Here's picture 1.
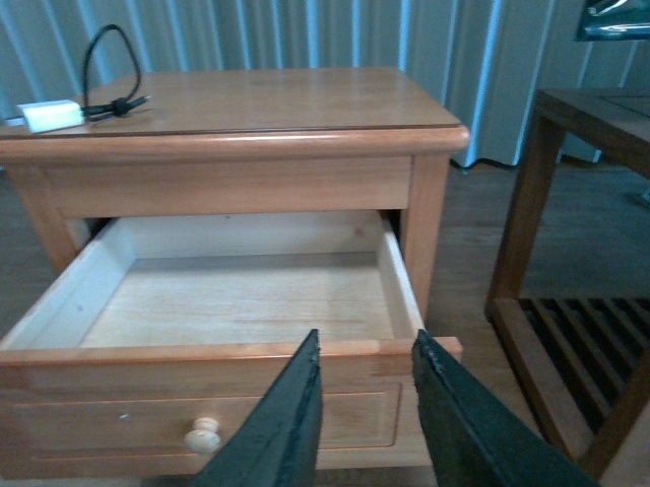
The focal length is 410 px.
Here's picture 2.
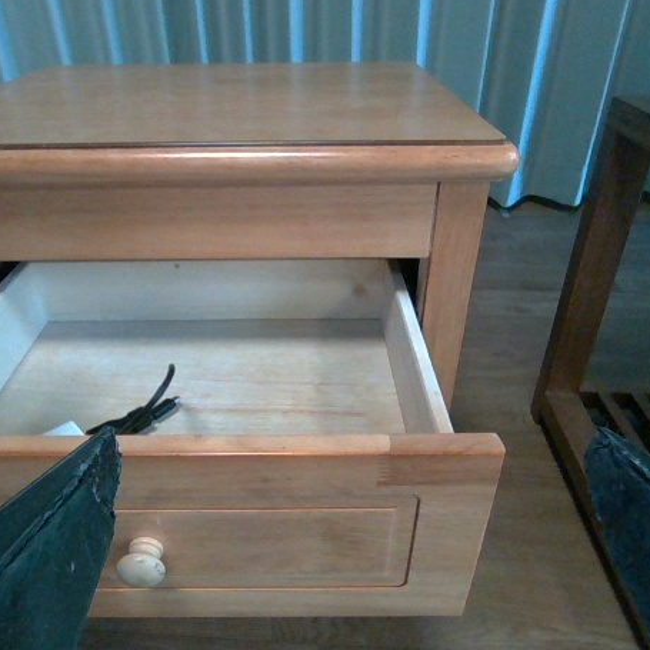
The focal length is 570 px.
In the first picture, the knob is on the left.
